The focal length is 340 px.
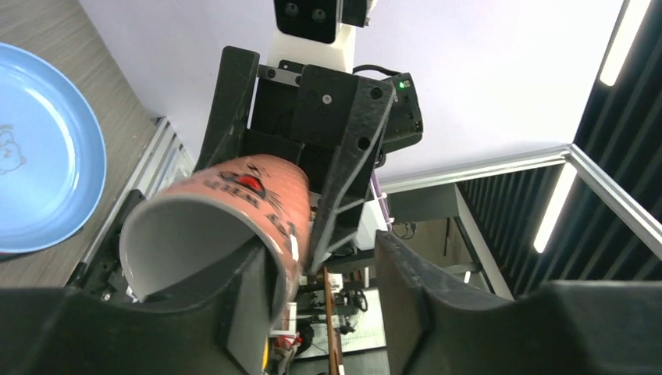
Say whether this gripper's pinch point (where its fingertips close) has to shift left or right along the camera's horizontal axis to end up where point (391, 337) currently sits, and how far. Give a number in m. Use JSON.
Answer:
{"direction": "right", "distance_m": 0.021}

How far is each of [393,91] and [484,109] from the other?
62.7 centimetres

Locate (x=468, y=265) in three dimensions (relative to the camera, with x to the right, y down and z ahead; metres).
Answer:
(1.646, 0.915, 4.016)

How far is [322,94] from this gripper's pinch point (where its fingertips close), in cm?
10.6

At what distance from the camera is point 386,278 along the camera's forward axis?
0.11 meters

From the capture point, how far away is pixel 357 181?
0.22 m

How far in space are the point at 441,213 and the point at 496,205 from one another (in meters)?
3.15

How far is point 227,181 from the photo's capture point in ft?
0.41

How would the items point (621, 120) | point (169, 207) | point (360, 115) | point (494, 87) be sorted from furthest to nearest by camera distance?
point (621, 120) > point (494, 87) > point (360, 115) > point (169, 207)

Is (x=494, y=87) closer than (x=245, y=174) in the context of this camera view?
No

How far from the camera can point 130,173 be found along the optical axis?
22.26 inches

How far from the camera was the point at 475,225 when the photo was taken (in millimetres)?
4157

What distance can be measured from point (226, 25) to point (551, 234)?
3.38 metres

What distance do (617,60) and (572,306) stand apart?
2709mm

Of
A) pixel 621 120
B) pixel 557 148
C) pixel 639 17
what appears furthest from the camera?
pixel 621 120

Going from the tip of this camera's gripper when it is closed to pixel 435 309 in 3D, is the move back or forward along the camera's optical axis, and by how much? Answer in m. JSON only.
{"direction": "back", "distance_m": 0.090}

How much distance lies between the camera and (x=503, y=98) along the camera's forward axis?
728 millimetres

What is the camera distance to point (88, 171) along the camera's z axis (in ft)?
1.36

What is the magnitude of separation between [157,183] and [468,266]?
4.00 meters

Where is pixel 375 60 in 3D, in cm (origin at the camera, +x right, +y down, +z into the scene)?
(8.6, -24.6, 64.6)

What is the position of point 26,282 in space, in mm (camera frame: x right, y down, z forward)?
(-328, 101, 359)

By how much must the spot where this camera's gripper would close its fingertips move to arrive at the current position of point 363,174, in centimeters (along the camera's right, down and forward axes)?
(2.4, -2.8, 7.3)

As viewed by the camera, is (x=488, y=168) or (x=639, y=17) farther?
(x=639, y=17)

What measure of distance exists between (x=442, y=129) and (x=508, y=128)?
0.535 ft

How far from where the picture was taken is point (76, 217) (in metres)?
0.39

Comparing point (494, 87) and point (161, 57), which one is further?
point (494, 87)

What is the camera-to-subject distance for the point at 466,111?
2.440ft
